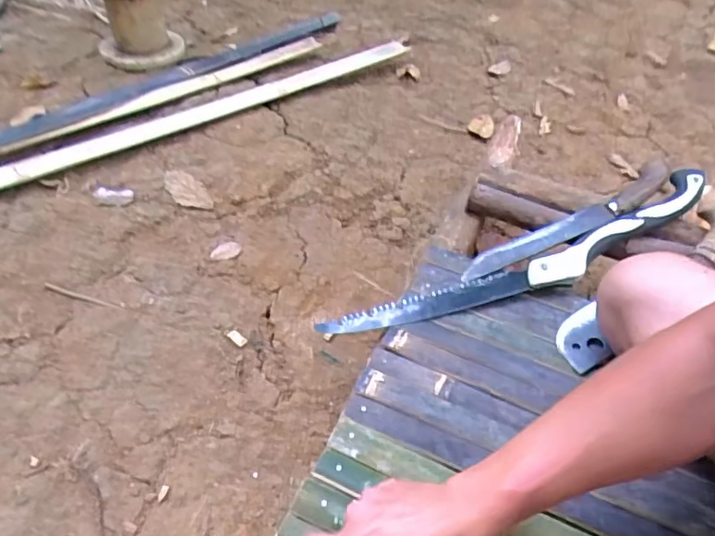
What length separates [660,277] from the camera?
1.772 ft

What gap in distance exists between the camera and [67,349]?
0.720m

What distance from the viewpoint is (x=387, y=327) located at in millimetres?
679

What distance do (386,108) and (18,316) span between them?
90.9 centimetres

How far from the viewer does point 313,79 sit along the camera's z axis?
1.287m

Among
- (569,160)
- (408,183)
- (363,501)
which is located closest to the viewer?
(363,501)

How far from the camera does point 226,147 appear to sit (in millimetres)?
1088

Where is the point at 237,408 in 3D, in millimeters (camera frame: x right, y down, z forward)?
(-154, 181, 688)

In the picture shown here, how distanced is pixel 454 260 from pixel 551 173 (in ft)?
1.800

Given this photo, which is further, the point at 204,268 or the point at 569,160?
the point at 569,160

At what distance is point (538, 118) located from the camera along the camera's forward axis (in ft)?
4.330

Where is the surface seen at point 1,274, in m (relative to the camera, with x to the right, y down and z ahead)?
(-0.535, 0.010, 0.804)

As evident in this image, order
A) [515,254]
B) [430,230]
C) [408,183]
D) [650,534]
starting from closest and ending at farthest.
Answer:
1. [650,534]
2. [515,254]
3. [430,230]
4. [408,183]

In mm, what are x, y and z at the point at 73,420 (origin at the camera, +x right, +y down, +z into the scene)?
(-343, 185, 646)

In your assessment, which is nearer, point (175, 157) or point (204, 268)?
point (204, 268)

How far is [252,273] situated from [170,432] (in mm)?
294

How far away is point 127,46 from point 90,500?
44.35 inches

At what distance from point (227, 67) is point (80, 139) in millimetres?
404

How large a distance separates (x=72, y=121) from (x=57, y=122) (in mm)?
27

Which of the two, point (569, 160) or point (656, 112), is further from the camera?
point (656, 112)

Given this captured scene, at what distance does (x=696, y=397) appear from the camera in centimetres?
35.1

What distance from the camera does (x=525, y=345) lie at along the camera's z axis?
660 millimetres

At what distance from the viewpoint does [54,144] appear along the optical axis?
1050 millimetres
